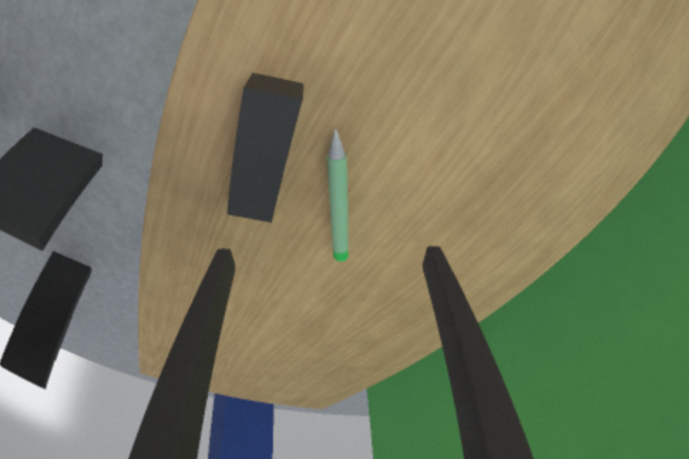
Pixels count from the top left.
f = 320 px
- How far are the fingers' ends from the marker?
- 0.137 m
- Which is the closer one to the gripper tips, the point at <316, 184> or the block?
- The block
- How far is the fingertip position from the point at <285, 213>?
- 0.169 m
